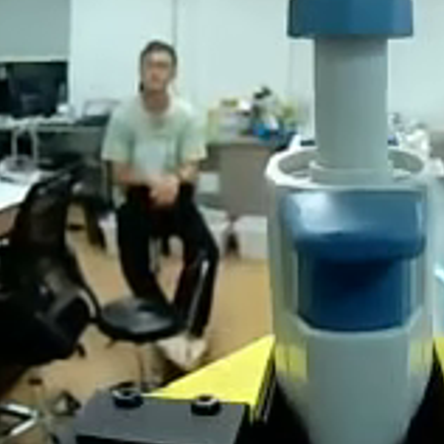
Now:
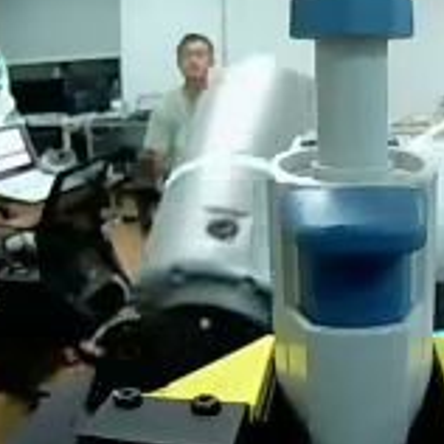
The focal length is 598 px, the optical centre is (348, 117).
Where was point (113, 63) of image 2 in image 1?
[60, 66]
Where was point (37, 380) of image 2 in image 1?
out of view
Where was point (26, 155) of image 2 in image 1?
out of view
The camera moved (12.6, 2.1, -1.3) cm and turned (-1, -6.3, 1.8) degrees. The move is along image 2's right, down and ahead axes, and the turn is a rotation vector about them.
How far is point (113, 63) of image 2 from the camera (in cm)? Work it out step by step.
Match in image 1: (60, 66)
Lens distortion: too large to triangulate
Depth by eye ~ 557.8 cm
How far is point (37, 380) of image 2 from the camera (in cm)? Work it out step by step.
Match in image 1: out of view, so can't triangulate
Depth by eye ~ 197.8 cm
